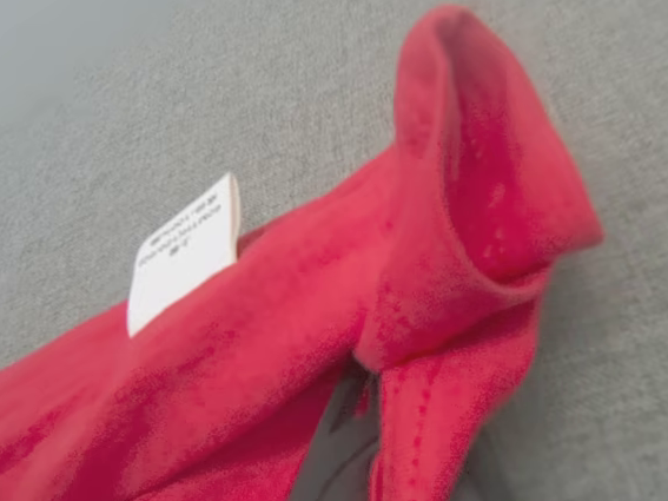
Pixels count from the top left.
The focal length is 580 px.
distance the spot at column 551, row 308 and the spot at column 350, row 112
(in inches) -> The distance is about 3.3 in.
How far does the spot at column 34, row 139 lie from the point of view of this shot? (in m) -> Depth: 0.306 m.
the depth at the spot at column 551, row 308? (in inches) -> Maybe 3.9 in.
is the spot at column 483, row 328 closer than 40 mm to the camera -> no
